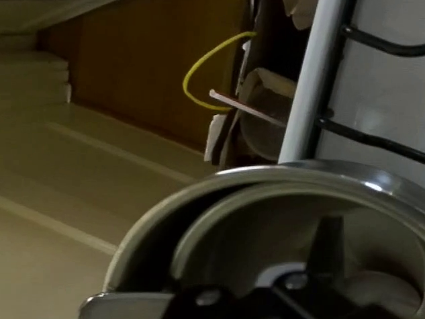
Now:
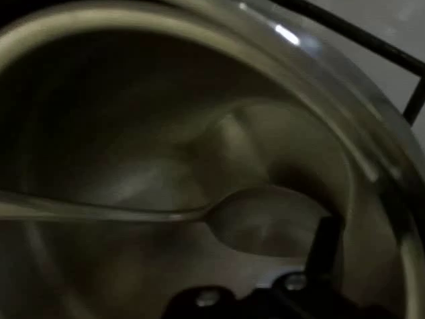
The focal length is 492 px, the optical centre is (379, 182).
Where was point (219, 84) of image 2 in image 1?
[334, 209]
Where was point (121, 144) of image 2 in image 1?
[268, 256]
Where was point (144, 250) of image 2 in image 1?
out of view
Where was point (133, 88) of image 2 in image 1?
[280, 219]
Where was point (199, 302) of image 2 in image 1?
on the gripper
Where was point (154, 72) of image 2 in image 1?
[295, 207]
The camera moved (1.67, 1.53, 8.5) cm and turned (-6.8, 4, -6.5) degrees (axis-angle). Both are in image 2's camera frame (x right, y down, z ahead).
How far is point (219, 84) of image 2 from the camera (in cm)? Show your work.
In image 1: (334, 209)
Lens distortion: small
Without the rotation = (334, 209) rotated by (6.8, -4, 6.5) degrees = (300, 143)
Shift in x = 300 - 219 = 81 px
Pixels from centre = 300 - 379 = -79 px
Depth = (focal length * move right - pixels from centre * move ahead) / shift = (492 * 1.67 - (-79) * 8.5) / 81 = (821.64 - (-671.5)) / 81 = 1493.14 / 81 = 18.4 cm
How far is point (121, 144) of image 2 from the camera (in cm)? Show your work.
In image 1: (268, 256)
Lens distortion: small
Without the rotation = (268, 256) rotated by (6.8, -4, 6.5) degrees = (228, 183)
Shift in x = 228 - 121 = 107 px
Pixels from centre = 228 - 379 = -151 px
Depth = (focal length * move right - pixels from centre * move ahead) / shift = (492 * 1.67 - (-151) * 8.5) / 107 = (821.64 - (-1283.5)) / 107 = 2105.14 / 107 = 19.7 cm
